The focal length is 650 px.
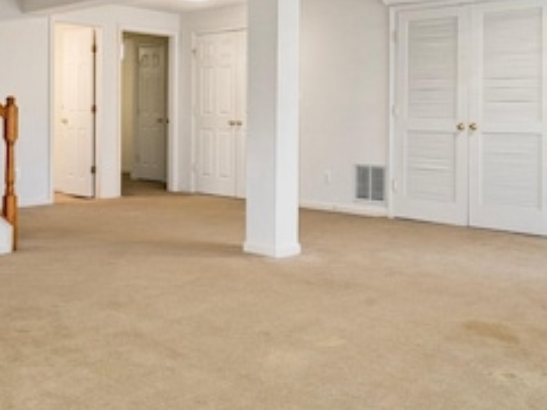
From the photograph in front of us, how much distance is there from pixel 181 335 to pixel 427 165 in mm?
4128

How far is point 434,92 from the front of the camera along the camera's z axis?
21.4ft

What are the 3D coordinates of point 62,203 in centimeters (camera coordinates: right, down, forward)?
(-251, -5, 781)

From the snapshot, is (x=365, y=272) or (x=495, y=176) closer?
(x=365, y=272)

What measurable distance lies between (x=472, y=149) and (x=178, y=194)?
4.05 m

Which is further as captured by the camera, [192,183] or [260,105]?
[192,183]

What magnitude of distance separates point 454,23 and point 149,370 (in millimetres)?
4867

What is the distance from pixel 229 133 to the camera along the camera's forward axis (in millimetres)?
8439

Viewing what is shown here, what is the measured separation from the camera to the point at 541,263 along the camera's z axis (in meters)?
4.88

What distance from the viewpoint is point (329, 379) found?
2738 mm

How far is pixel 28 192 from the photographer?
297 inches

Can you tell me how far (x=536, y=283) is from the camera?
4.29 meters

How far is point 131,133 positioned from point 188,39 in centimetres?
241

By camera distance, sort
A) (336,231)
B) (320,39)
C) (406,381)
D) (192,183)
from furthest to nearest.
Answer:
(192,183) > (320,39) > (336,231) > (406,381)

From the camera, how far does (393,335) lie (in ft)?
10.7

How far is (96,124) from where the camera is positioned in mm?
8151

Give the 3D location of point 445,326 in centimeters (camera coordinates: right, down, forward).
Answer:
(87, 60, 341)

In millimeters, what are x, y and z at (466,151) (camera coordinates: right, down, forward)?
(1883, -550, 6353)

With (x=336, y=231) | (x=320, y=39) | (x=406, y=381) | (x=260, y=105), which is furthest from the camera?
(x=320, y=39)

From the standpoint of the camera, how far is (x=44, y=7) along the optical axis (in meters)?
6.87

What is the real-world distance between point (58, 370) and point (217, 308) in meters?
1.06

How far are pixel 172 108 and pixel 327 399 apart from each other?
6888 millimetres

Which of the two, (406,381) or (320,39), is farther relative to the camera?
(320,39)
